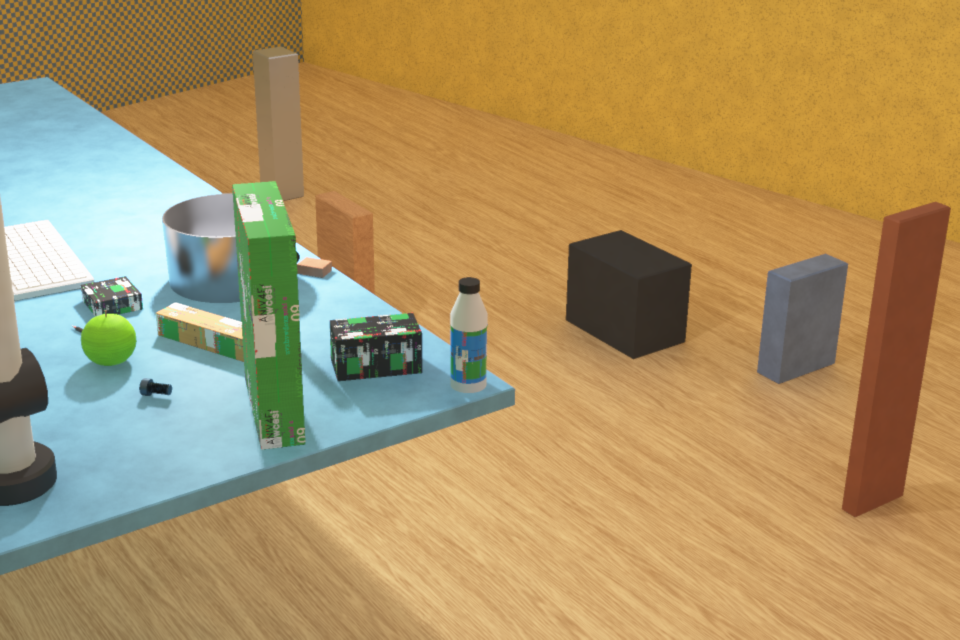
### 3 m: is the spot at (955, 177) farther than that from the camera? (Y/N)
Y

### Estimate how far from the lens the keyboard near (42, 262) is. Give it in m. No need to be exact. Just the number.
2.4

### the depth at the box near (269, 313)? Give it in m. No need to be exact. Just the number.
1.8

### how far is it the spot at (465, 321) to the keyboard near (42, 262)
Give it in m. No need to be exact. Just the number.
0.8

